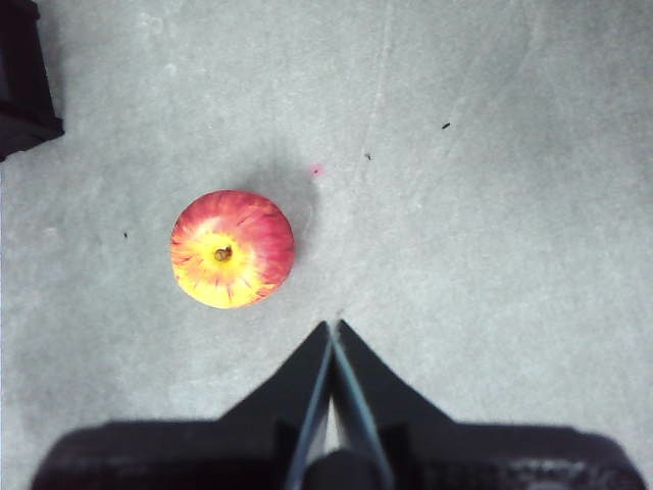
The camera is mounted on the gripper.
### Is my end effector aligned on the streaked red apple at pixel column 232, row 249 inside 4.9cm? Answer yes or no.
no

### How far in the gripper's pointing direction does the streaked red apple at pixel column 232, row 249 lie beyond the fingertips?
approximately 137mm

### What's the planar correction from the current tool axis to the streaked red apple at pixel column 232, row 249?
left 60mm, down 29mm

